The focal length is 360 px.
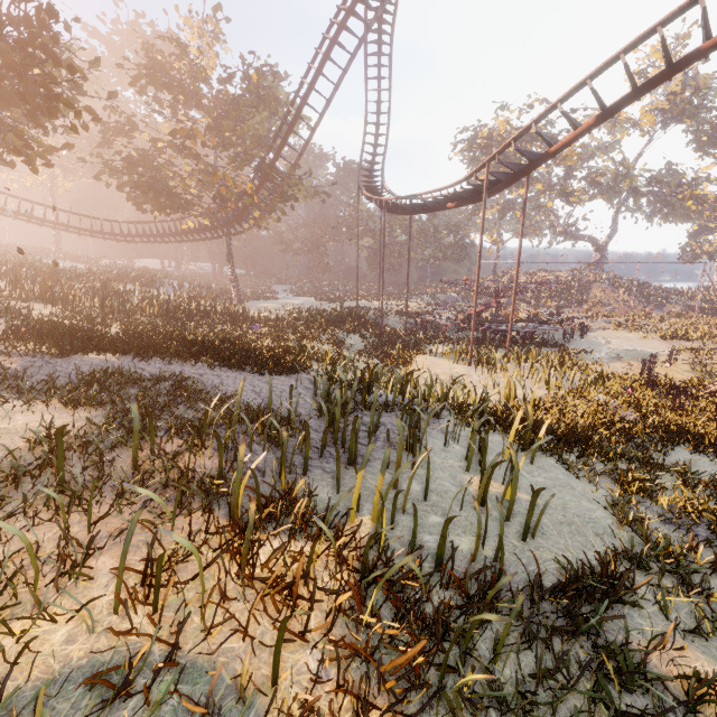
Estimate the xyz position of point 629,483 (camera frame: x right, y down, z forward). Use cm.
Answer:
(468, 216, 620)

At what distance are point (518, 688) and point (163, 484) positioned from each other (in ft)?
13.3

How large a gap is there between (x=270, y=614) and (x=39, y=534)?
8.25ft

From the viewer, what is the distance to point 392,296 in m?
50.4

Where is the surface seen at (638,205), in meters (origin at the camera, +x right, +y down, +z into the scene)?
(48.49, -26.53, 62.19)

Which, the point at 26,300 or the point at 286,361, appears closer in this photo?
the point at 286,361

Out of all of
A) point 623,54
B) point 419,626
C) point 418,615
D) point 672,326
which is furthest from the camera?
point 672,326

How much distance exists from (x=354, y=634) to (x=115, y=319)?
17872mm

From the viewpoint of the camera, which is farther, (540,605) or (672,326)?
(672,326)

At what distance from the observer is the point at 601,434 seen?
31.0ft

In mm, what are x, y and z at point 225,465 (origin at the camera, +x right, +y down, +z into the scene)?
(-1833, 1477, 4949)

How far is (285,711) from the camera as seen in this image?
2354 millimetres

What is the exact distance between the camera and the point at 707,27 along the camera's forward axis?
10336 millimetres

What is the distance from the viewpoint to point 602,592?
11.8 ft

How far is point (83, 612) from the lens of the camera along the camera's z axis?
285cm

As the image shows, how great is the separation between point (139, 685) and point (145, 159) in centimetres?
3048

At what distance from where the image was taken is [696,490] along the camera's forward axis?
6.35 m

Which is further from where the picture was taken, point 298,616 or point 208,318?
point 208,318

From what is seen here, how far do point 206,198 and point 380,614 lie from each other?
72.2 metres

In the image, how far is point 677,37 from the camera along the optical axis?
4781 centimetres

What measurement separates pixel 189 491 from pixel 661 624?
5.20 metres

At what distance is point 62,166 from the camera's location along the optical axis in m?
44.0

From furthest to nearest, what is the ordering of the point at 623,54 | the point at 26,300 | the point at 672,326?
the point at 672,326, the point at 26,300, the point at 623,54
